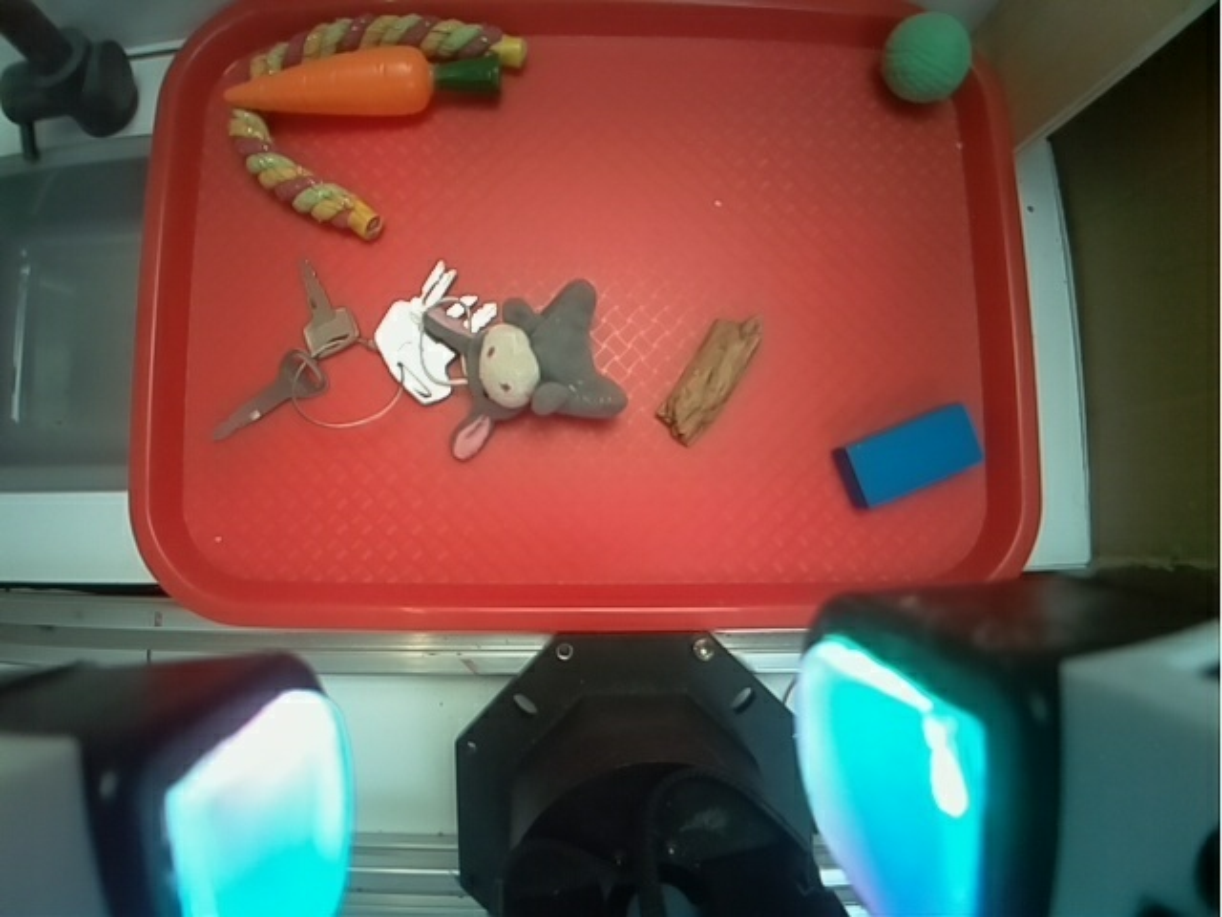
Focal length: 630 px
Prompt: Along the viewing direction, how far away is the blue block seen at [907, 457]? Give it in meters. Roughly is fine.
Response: Approx. 0.28 m

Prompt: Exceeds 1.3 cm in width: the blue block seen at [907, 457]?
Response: Yes

